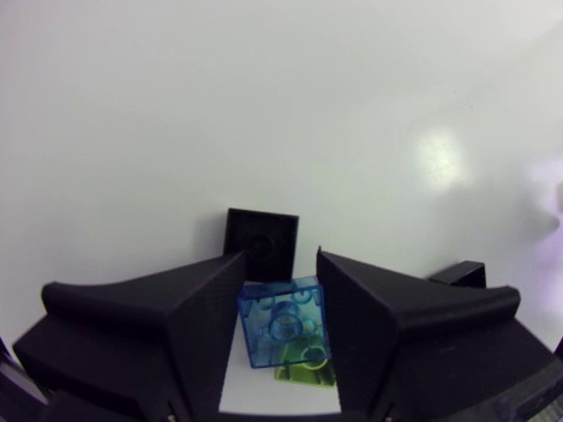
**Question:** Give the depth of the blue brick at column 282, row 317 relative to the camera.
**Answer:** roughly 10.4 centimetres

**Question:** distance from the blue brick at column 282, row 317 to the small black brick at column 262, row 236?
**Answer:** roughly 3.6 centimetres

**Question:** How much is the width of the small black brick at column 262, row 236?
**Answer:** roughly 3.1 centimetres

